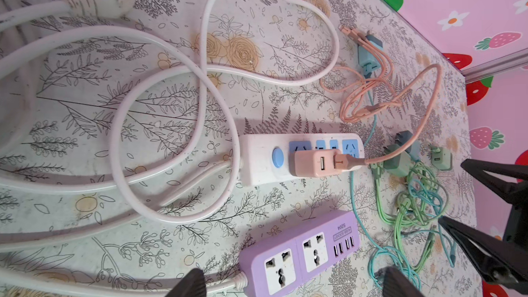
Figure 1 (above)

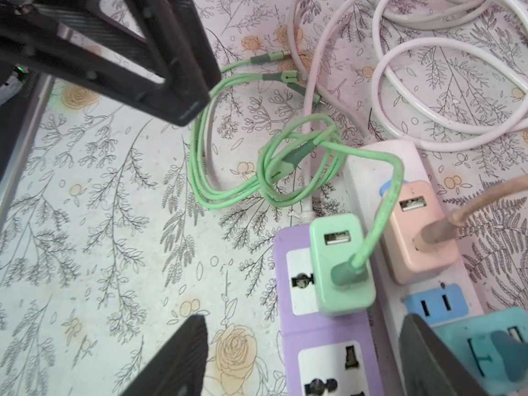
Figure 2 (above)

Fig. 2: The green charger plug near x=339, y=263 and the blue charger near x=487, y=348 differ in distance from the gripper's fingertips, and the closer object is the green charger plug.
